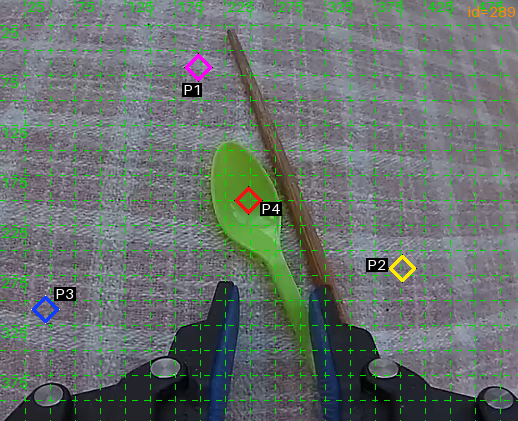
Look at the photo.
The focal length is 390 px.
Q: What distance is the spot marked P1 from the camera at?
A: 159mm
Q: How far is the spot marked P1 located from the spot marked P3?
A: 116mm
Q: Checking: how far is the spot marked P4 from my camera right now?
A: 138mm
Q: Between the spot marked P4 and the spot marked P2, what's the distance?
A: 69mm
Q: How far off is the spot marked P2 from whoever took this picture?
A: 150mm
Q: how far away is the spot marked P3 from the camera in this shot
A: 112mm
